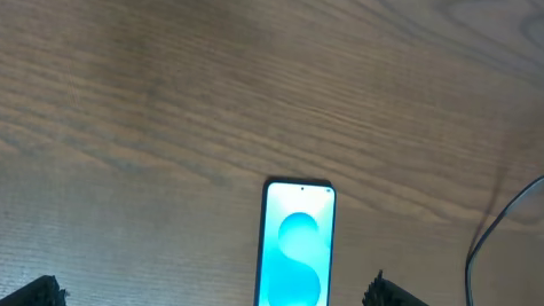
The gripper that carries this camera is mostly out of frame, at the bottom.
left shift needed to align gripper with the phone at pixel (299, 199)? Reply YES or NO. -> NO
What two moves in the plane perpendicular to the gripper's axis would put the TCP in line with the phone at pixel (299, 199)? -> 7.8 cm to the right, 11.2 cm down
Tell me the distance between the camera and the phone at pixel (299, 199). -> 35.5 cm
